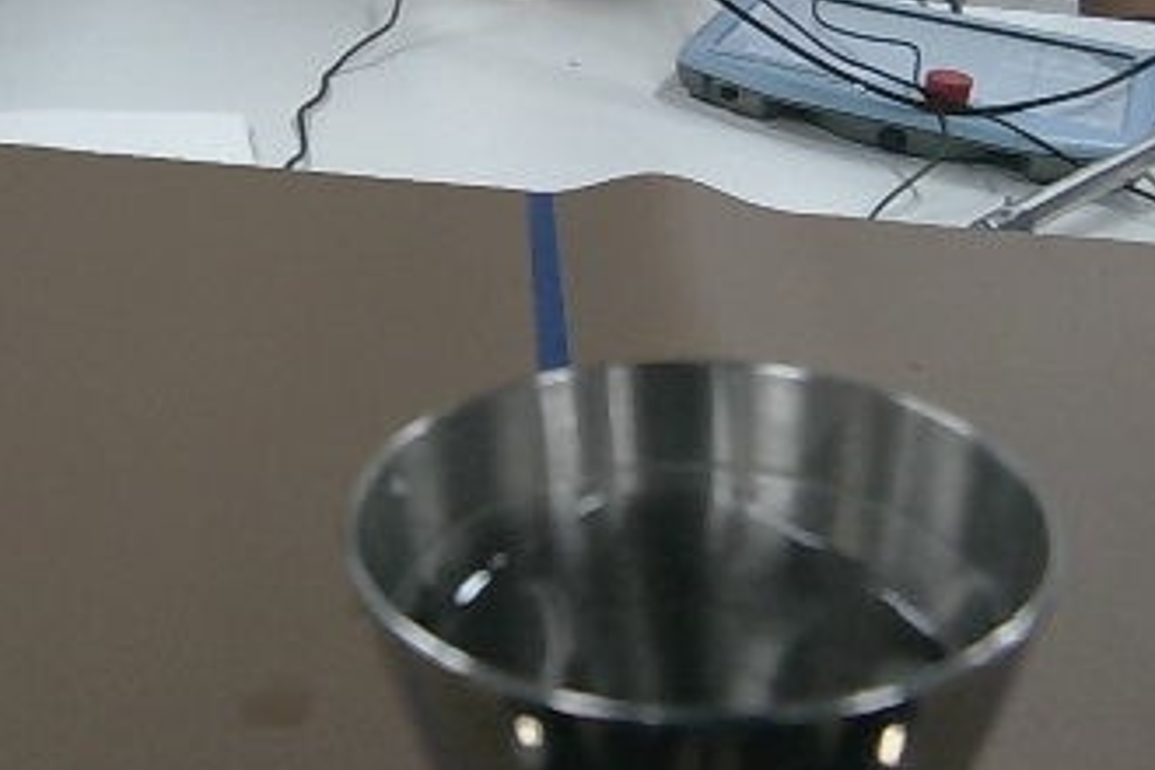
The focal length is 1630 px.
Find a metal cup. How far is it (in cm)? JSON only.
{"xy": [705, 610], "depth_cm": 13.6}
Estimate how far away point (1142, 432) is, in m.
0.51
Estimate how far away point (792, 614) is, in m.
0.13
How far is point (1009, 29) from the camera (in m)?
1.16
